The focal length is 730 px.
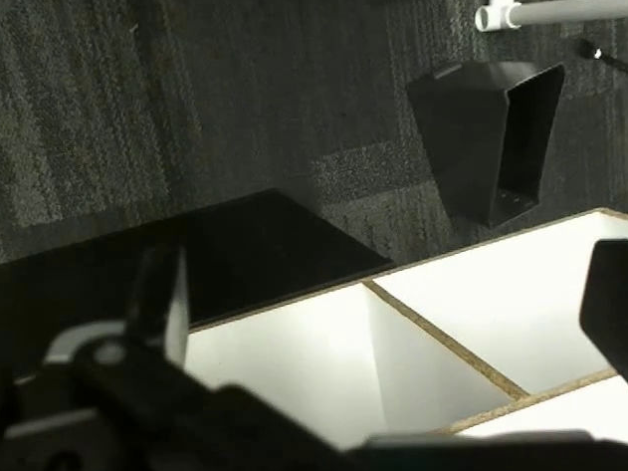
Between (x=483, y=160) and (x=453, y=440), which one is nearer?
(x=453, y=440)

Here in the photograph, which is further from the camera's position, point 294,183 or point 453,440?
point 294,183

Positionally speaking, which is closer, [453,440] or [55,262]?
[453,440]

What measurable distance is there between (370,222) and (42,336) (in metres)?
0.636

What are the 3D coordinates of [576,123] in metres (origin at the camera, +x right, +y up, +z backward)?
(0.506, 0.215, -1.438)

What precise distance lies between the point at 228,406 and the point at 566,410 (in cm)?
47.3

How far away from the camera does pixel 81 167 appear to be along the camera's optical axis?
3.733 ft

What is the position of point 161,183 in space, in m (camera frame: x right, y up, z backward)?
(-0.249, 0.084, -1.182)

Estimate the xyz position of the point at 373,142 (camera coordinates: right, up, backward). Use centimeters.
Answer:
(10.4, 16.2, -128.9)

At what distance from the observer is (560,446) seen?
3.76 inches

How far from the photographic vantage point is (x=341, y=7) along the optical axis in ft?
3.995

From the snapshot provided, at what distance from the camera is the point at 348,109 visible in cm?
126.0

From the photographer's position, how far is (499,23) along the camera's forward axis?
127.7cm

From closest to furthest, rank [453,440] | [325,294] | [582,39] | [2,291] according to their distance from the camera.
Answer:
1. [453,440]
2. [325,294]
3. [2,291]
4. [582,39]

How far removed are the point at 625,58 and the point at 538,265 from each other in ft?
2.510

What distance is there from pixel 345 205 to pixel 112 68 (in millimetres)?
457

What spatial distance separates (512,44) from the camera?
1320 millimetres

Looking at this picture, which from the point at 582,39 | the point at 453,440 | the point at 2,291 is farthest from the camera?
the point at 582,39

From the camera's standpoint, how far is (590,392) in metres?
0.518

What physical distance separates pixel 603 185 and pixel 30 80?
109.4 centimetres

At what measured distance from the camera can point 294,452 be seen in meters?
0.084

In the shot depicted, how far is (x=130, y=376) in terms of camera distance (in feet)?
0.346
